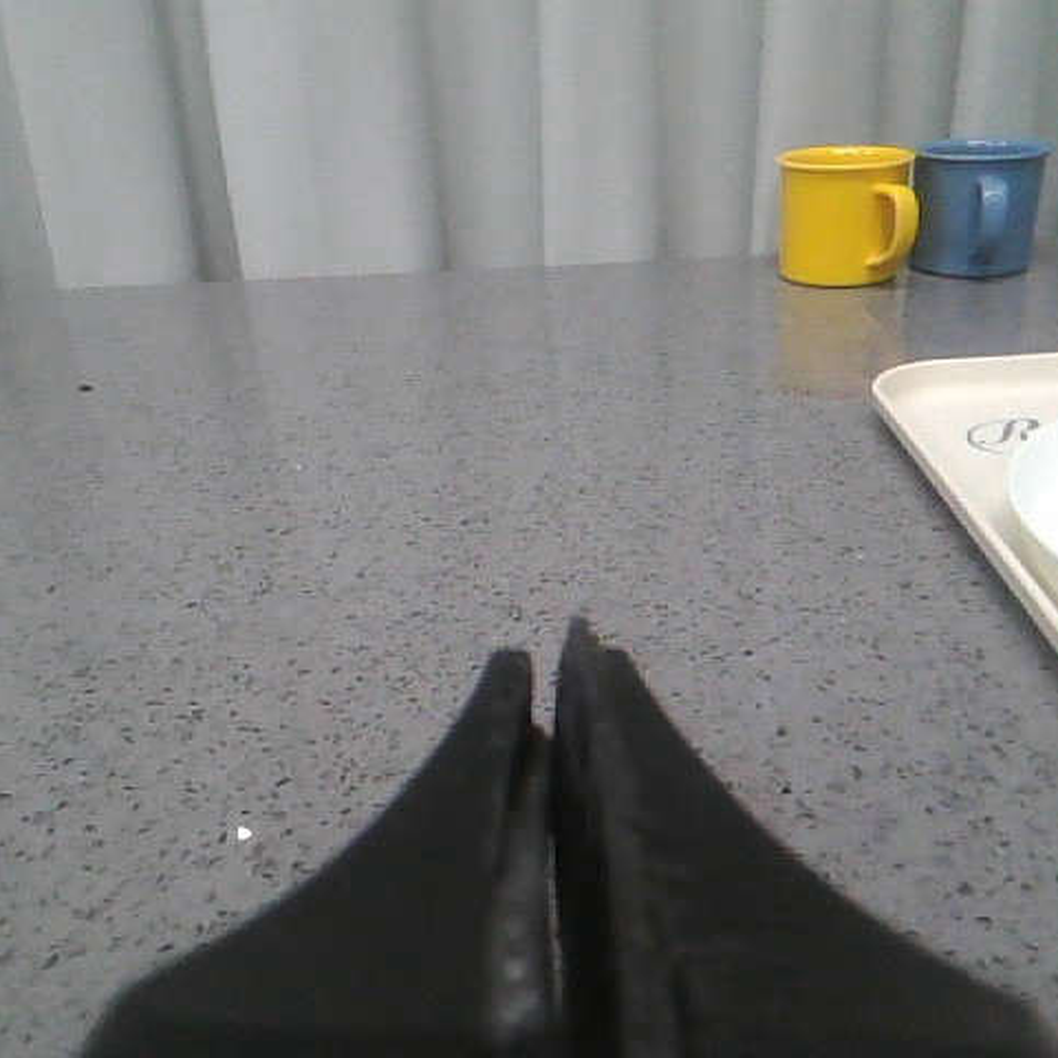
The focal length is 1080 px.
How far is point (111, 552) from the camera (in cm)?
35.2
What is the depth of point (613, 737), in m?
0.10
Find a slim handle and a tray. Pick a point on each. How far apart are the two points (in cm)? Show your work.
Slim handle: at (990, 186), depth ≈ 57.7 cm
Tray: at (962, 413), depth ≈ 41.6 cm
Gap in the image plane ≈ 15.0 cm
Depth gap = 57.7 − 41.6 = 16.1 cm
Distance = √(gap in the image plane² + depth gap²) = √(15.0² + 16.1²) = 22.0 cm
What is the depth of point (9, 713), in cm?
27.1
